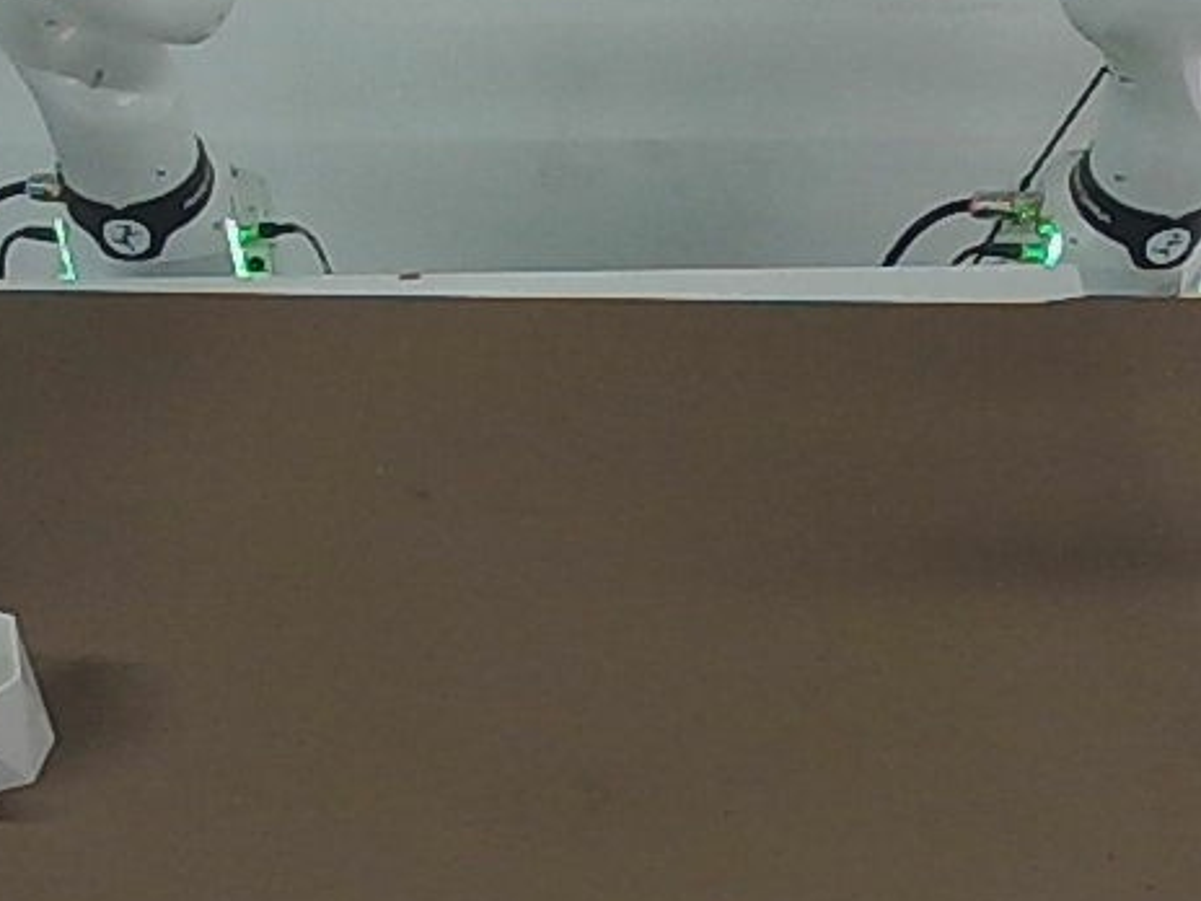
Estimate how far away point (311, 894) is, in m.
0.948
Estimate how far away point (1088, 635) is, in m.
1.070
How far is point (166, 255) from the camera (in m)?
1.294
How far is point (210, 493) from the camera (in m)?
1.129
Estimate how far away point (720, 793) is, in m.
0.993
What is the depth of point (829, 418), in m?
1.178
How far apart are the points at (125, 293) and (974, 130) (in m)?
1.077
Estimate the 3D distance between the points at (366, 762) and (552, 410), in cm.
31.9
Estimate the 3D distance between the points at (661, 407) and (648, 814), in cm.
33.7
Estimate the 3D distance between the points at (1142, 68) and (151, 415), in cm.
76.9
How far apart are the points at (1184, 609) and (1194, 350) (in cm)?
25.0
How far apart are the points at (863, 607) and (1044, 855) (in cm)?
20.8
